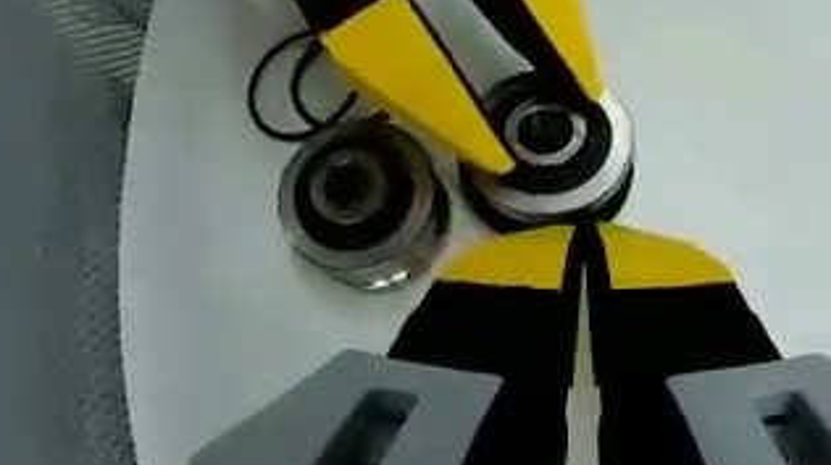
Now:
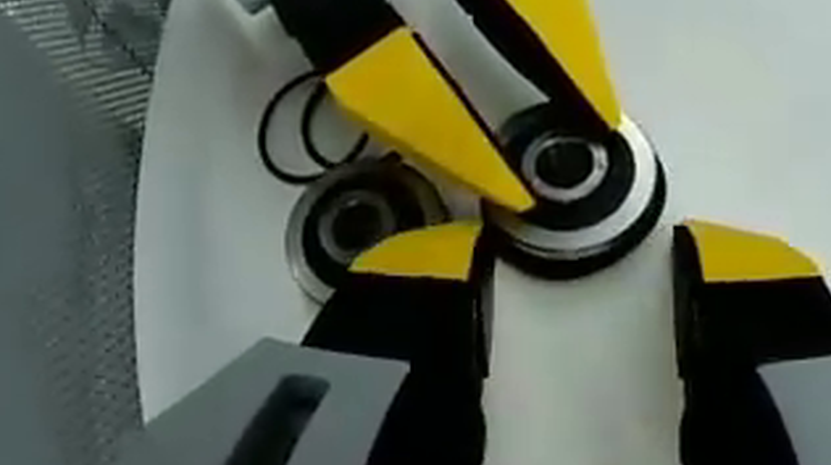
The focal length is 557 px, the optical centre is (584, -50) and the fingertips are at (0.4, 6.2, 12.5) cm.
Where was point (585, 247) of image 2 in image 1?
[561, 212]
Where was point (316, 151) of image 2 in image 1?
[304, 108]
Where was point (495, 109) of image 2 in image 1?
[482, 74]
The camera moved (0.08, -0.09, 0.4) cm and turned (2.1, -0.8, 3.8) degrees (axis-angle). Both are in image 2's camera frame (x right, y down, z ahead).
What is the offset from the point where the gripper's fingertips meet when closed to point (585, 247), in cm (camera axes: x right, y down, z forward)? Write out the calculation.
Match in image 1: (561, 212)
Lens distortion: too large to triangulate
Estimated depth ≈ 10.7 cm
Right of the camera ≈ 0.0 cm
Down from the camera ≈ 6.4 cm
From the fingertips = (right, down, depth) - fingertips = (0.0, 6.4, 10.7) - (0.4, 6.2, 12.5) = (-0.4, 0.2, -1.8) cm
Between the fingers? yes
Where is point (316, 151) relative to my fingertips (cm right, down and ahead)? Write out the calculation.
Match in image 1: (304, 108)
Lens distortion: too large to triangulate
Estimated depth ≈ 14.5 cm
Right of the camera ≈ -8.0 cm
Down from the camera ≈ 6.0 cm
From the fingertips = (right, down, depth) - fingertips = (-8.0, 6.0, 14.5) - (0.4, 6.2, 12.5) = (-8.4, -0.2, 2.0) cm
Between the fingers? no
